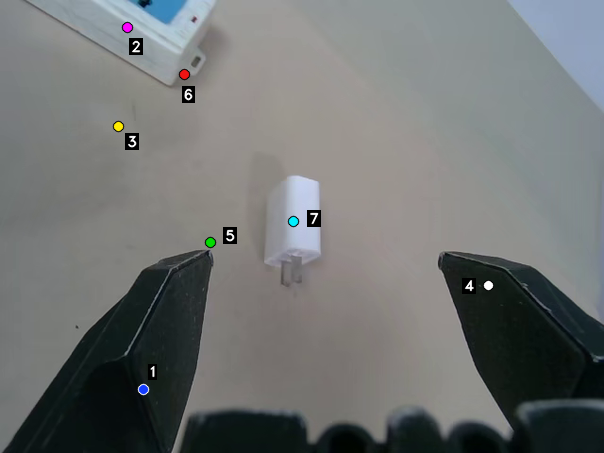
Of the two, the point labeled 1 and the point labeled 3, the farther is the point labeled 3.
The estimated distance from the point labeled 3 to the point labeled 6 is 0.061 metres.
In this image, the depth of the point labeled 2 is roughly 0.202 metres.
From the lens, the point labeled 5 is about 0.225 metres away.
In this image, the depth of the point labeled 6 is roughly 0.247 metres.
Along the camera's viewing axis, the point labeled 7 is 0.213 metres out.
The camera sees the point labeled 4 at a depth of 0.079 metres.
